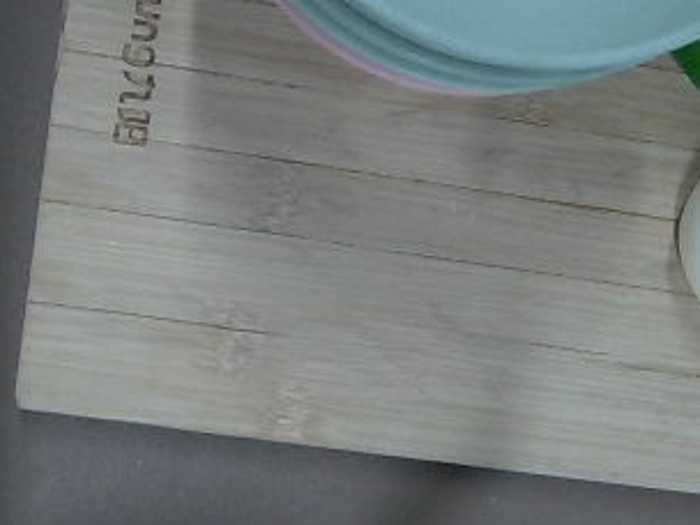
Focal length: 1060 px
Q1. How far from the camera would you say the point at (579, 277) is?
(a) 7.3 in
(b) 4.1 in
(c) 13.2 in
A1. (c) 13.2 in

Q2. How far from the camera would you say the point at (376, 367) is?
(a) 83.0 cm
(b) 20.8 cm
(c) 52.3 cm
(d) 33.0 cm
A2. (d) 33.0 cm

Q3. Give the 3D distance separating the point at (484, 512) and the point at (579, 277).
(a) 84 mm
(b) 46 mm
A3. (a) 84 mm

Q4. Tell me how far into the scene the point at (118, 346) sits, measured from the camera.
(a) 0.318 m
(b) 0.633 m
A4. (a) 0.318 m

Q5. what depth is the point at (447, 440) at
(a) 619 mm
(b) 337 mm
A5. (b) 337 mm

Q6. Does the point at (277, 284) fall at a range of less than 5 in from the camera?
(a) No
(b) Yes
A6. (a) No

